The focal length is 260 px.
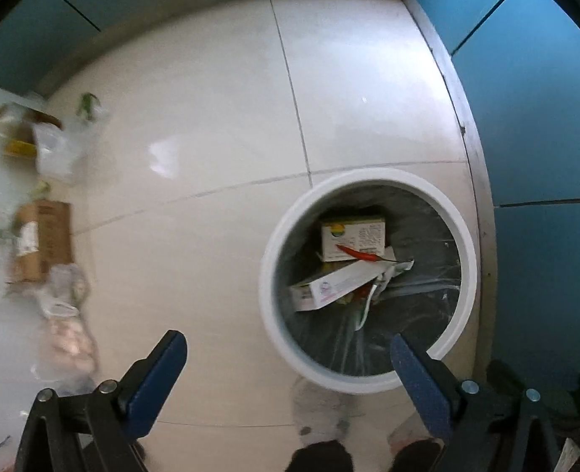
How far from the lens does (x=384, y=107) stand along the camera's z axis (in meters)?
0.490

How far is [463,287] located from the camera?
0.817 feet

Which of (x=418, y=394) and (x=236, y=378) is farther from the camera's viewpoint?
(x=236, y=378)

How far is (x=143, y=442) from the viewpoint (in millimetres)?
538

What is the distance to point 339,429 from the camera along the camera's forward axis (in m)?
0.492

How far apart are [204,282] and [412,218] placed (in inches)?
16.49

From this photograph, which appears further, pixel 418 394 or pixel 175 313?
pixel 175 313

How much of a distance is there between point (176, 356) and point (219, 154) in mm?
482

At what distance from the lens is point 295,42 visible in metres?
0.492

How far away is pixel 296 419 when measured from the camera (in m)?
0.518

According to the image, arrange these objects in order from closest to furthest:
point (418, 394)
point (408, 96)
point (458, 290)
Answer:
point (418, 394), point (458, 290), point (408, 96)

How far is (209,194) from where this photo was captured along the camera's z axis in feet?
1.676

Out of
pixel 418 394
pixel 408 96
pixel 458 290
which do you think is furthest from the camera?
pixel 408 96

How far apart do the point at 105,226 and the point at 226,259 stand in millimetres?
344

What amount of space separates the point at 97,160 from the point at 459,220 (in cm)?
77.7

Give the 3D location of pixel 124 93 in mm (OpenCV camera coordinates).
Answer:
(-449, -405, 513)

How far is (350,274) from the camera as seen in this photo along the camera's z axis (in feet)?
1.116

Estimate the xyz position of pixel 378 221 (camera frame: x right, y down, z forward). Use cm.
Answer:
(12.9, -2.3, 35.7)

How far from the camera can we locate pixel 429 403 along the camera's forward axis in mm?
65

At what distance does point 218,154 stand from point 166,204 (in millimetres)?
158

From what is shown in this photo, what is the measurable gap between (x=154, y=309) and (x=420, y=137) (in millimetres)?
724

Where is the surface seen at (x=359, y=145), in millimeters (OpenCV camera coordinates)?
(145, -190, 495)

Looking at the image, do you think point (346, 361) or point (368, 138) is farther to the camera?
point (368, 138)
